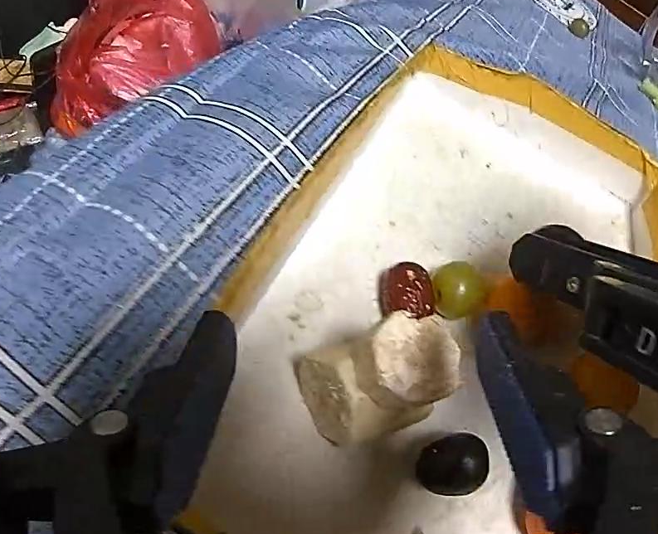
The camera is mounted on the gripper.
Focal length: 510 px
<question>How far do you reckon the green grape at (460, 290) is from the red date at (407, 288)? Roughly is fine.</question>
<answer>1 in</answer>
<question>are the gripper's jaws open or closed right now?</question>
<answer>open</answer>
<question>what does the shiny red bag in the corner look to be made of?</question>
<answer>thin plastic</answer>
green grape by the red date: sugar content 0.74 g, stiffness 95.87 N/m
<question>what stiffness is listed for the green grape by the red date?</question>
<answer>its stiffness is listed as 95.87 N/m.</answer>
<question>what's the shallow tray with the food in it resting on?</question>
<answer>a blue patterned cloth</answer>
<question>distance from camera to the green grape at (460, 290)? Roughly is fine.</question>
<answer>8 in</answer>
